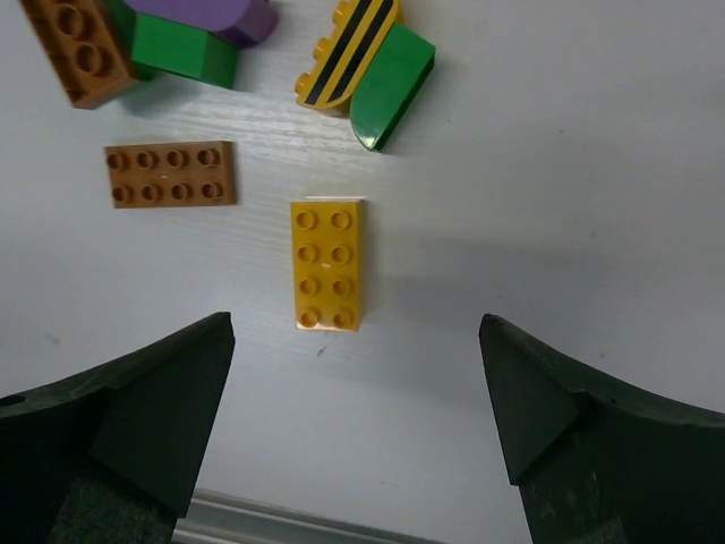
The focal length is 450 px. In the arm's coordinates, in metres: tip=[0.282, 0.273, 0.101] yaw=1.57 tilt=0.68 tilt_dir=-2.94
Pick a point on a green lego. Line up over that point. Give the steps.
Green lego: pixel (403, 61)
Spot straight below the gripper: (387, 273)
Error right in the image ≈ 0.010 m
Error up in the image ≈ 0.094 m
Image right, in the arm's axes = (cos(yaw), sin(yaw)) = (cos(1.57), sin(1.57)) = (0.001, 1.000)
Image up, in the arm's axes = (-sin(yaw), cos(yaw)) = (-1.000, 0.001)
Move = error right × image right + error up × image up = 0.010 × (0.001, 1.000) + 0.094 × (-1.000, 0.001) = (-0.094, 0.010) m
Goal = tip + move = (0.282, 0.273) + (-0.094, 0.010) = (0.188, 0.283) m
Distance to move = √((-0.094)² + 0.010²) = 0.095 m
Lined up to begin with (within 0.02 m)? 0.095 ≥ 0.02, so no
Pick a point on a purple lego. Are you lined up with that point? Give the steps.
Purple lego: pixel (245, 23)
Spot straight below the gripper: (387, 273)
Error right in the image ≈ -0.057 m
Error up in the image ≈ 0.112 m
Image right, in the arm's axes = (cos(yaw), sin(yaw)) = (cos(1.57), sin(1.57)) = (0.001, 1.000)
Image up, in the arm's axes = (-sin(yaw), cos(yaw)) = (-1.000, 0.001)
Move = error right × image right + error up × image up = -0.057 × (0.001, 1.000) + 0.112 × (-1.000, 0.001) = (-0.112, -0.057) m
Goal = tip + move = (0.282, 0.273) + (-0.112, -0.057) = (0.170, 0.216) m
Distance to move = √((-0.112)² + (-0.057)²) = 0.126 m
Lined up (within 0.02 m)? 0.126 ≥ 0.02, so no
